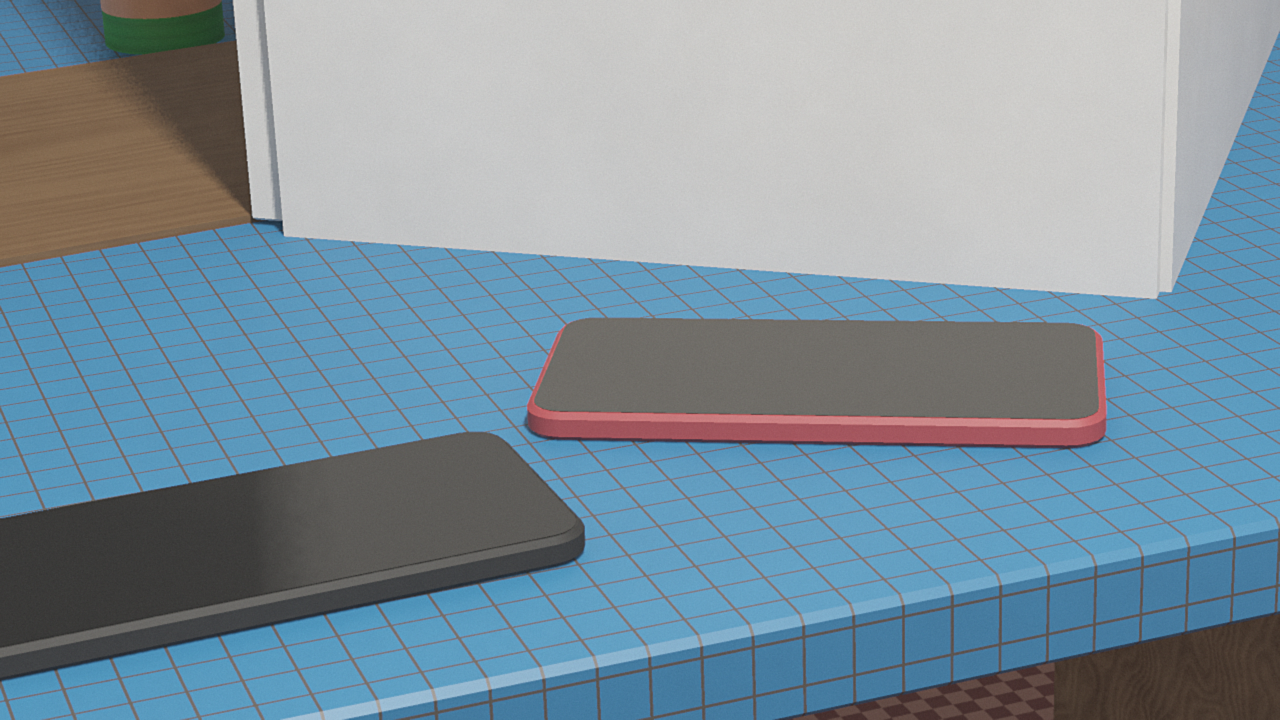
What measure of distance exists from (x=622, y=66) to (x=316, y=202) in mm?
119

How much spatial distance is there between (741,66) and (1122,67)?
116mm

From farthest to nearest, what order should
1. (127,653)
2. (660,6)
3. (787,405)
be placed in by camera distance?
(660,6) > (787,405) > (127,653)

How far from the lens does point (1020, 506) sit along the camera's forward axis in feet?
2.399

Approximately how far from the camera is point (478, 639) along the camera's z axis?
0.673 m

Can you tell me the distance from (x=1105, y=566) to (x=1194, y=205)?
23.8cm

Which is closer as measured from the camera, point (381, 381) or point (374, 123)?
point (381, 381)

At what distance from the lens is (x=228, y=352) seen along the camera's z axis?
33.57 inches

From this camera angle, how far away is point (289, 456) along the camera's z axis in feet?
2.554

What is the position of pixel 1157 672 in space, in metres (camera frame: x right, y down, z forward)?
(0.328, 0.198, 1.829)

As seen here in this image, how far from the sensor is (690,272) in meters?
0.903

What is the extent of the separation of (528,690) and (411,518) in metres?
0.077

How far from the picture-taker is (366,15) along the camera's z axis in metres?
0.912

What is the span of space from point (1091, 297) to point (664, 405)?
16.0cm

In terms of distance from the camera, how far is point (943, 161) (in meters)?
0.871

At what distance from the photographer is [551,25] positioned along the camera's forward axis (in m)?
0.894

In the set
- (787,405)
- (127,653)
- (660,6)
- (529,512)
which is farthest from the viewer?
(660,6)

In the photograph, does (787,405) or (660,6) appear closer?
(787,405)

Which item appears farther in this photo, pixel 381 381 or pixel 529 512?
pixel 381 381

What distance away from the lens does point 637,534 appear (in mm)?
724

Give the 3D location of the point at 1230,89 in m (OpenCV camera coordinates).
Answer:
(0.201, -0.092, 0.985)

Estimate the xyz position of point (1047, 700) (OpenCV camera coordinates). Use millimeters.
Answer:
(345, 288, 2446)

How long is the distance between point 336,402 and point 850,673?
19.5 centimetres
